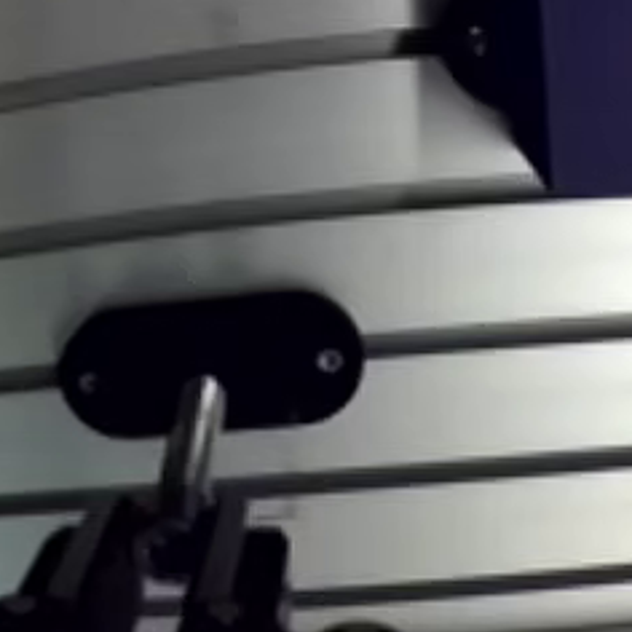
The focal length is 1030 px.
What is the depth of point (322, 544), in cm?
38.0
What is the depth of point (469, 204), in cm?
32.8
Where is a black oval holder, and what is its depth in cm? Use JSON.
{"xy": [269, 341], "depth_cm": 33.5}
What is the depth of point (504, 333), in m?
0.349
